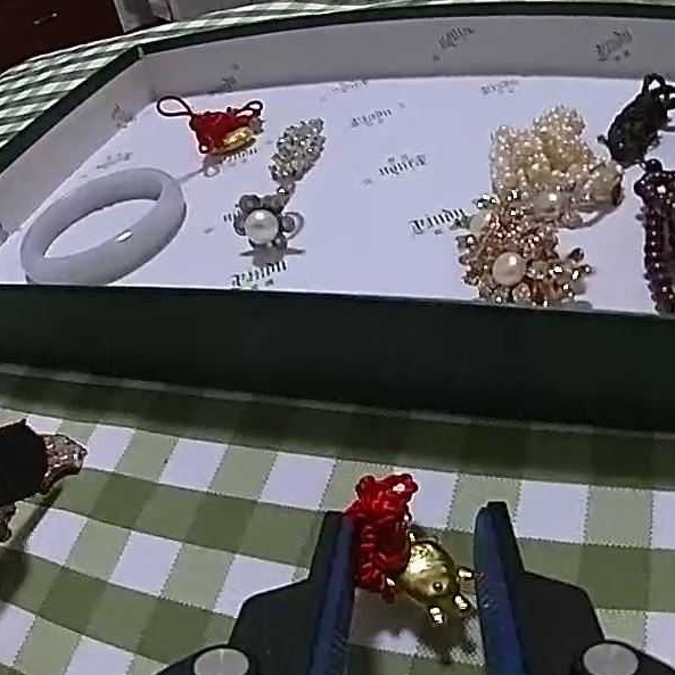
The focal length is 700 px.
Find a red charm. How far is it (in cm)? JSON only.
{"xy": [379, 507], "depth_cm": 13.0}
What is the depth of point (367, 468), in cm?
15.9
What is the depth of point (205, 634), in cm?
13.3
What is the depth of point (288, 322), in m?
0.15
